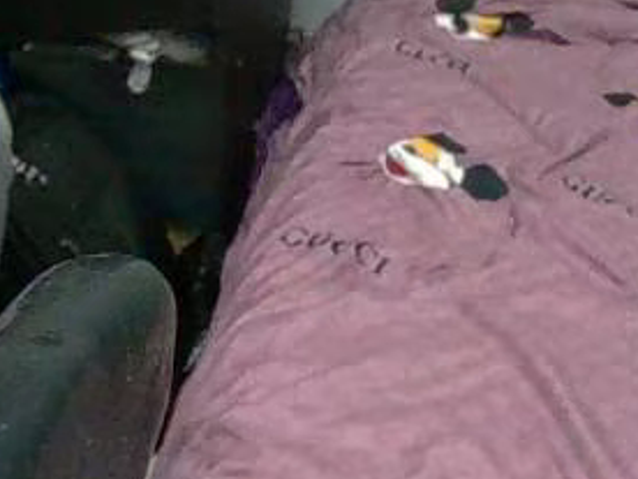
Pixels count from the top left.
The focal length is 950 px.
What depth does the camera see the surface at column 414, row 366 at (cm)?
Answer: 64.5 cm
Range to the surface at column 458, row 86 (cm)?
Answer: 104.2 cm
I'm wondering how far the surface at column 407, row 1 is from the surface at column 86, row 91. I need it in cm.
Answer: 42.3 cm
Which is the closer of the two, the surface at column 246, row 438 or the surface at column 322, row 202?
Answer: the surface at column 246, row 438
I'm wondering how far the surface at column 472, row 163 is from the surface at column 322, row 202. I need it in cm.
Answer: 16.5 cm
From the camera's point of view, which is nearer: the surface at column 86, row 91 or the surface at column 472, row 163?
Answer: the surface at column 472, row 163
